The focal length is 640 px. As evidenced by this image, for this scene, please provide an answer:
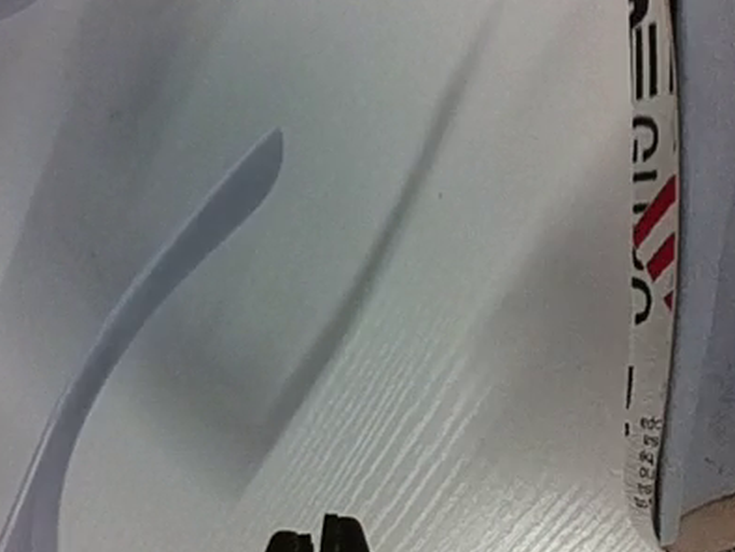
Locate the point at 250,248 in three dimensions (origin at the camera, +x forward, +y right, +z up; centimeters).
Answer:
(20.6, -3.8, 0.9)

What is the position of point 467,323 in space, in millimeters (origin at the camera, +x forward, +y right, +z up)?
(173, 27, -13)

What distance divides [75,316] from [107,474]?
6.7 centimetres

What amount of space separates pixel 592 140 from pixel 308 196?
8.7 centimetres

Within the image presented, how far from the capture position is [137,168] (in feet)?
0.761

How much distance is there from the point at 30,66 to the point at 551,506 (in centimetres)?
29.2

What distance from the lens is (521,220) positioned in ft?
0.550

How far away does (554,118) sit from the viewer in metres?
0.164

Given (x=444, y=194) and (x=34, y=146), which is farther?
(x=34, y=146)

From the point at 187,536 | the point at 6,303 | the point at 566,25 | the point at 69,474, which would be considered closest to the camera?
the point at 566,25

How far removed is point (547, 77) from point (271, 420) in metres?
0.133

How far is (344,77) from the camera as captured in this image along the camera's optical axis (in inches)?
7.61

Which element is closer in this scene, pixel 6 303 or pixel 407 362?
pixel 407 362

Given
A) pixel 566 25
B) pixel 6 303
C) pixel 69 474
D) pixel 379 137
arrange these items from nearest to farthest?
pixel 566 25
pixel 379 137
pixel 69 474
pixel 6 303

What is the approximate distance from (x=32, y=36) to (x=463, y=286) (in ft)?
0.814

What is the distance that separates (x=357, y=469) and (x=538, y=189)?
0.096 meters

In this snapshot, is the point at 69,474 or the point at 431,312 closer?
the point at 431,312

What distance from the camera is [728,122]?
11.1 cm

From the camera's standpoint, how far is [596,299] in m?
0.158

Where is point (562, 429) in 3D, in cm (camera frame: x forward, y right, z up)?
(16.1, 5.1, -4.0)

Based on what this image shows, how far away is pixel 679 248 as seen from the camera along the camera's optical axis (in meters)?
0.108

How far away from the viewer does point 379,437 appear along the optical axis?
0.184 meters

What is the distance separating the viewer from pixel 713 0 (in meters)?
0.108
